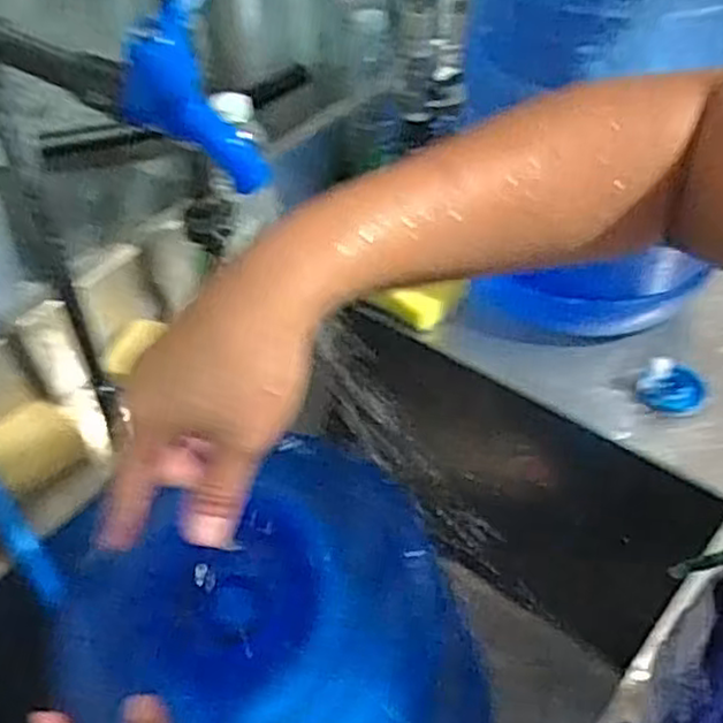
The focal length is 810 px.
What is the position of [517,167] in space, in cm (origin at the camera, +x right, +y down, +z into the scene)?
(6.6, -8.2, 35.2)

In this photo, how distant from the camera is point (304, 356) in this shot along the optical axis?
31.7 cm

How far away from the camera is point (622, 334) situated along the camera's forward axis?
0.780 metres

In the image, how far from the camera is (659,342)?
0.780m

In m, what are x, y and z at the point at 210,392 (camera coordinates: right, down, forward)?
(-0.059, 0.012, 0.313)

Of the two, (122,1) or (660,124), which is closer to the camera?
(660,124)

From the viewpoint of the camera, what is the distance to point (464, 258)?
35.4 cm

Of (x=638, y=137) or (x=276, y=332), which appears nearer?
(x=276, y=332)

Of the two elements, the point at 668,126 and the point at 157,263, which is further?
the point at 157,263

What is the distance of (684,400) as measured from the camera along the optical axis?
2.385 ft

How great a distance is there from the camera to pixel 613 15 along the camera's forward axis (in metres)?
0.571

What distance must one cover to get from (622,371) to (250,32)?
544 mm

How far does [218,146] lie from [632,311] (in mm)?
481

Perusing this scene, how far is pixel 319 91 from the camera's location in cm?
95.3

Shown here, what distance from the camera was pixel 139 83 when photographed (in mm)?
391

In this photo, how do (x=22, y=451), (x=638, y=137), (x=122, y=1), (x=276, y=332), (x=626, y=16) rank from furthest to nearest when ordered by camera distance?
(x=122, y=1)
(x=22, y=451)
(x=626, y=16)
(x=638, y=137)
(x=276, y=332)

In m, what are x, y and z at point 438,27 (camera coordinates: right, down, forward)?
(0.089, -0.393, 0.987)

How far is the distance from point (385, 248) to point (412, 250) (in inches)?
0.65

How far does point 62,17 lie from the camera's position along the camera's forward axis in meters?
0.759

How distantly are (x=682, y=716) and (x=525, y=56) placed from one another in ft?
1.601

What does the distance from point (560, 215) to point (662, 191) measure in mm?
47

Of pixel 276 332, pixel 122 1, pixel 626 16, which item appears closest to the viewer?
pixel 276 332

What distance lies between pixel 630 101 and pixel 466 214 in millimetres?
101
